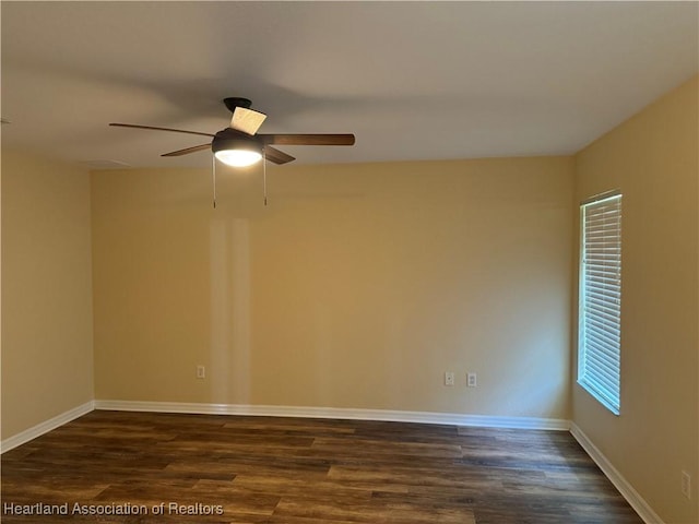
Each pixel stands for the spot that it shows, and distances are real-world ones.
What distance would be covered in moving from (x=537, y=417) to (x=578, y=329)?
3.04 ft

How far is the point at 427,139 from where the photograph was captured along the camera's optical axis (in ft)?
11.2

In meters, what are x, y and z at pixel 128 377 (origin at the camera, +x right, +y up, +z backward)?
(-2.32, -1.21, -4.65)

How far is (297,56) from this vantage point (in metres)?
1.97

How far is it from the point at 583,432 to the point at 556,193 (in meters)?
2.08

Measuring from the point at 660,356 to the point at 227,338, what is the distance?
3.62m

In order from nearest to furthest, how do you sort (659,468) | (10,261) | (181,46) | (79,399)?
(181,46) < (659,468) < (10,261) < (79,399)

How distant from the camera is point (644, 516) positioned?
2668 millimetres

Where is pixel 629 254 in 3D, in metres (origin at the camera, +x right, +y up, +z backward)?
(1.83, 0.05, -2.90)

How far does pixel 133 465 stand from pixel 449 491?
2.36 metres

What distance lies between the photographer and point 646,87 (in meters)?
2.35

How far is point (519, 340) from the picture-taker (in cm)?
416

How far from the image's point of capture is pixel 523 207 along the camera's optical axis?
4105 mm

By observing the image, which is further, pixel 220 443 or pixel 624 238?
pixel 220 443

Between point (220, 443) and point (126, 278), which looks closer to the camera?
point (220, 443)

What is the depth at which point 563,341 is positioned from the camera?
4098 millimetres

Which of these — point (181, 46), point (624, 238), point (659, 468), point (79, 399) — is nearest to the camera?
point (181, 46)

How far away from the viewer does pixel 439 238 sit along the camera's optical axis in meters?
4.23

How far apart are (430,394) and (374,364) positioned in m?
0.62

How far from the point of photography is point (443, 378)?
4.25 m

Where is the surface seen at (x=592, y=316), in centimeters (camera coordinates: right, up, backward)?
(199, -44, -364)

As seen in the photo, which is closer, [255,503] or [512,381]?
[255,503]

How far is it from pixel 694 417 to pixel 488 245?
2.21m
